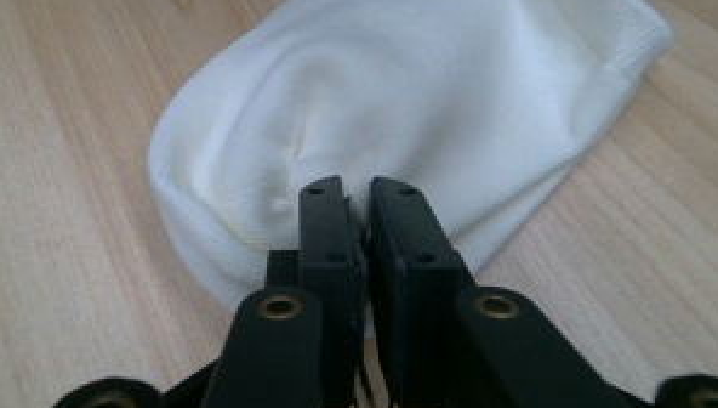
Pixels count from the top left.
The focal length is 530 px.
* **point-to-point distance the spot at pixel (88, 360)–the sock at (430, 64):** 9.3 cm
* **point-to-point distance the spot at pixel (491, 253)–the spot at pixel (209, 1):** 10.2 cm
* **point-to-point distance the spot at pixel (377, 193)–the spot at pixel (255, 20):** 7.5 cm
* **point-to-point distance the spot at pixel (212, 202)–the spot at pixel (408, 8):** 6.4 cm
* **the sock at (430, 64) distance to camera:** 10.6 cm
* **measured depth of the spot at pixel (491, 253):** 10.0 cm
* **the spot at pixel (209, 1) z-depth:** 14.2 cm
* **the spot at pixel (255, 20) camera range:** 14.0 cm
